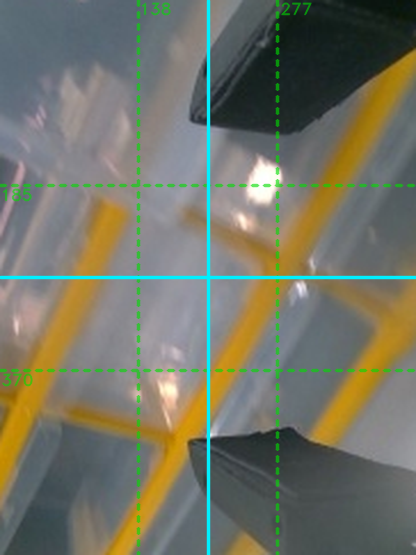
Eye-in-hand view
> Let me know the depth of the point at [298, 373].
Roughly 12.1 inches from the viewpoint.
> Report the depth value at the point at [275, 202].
I'd estimate 10.1 inches.
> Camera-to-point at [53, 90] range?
Roughly 8.0 inches from the viewpoint.
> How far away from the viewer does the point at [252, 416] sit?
12.1 inches or so.
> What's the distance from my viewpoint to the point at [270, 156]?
It's 9.8 inches away.
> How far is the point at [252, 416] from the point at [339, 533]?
Around 9.7 inches.
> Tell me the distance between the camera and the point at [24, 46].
7.6 inches, roughly.
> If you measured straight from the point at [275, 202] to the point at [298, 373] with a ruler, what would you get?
approx 4.4 inches
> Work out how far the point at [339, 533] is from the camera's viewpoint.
2.7 inches, roughly.
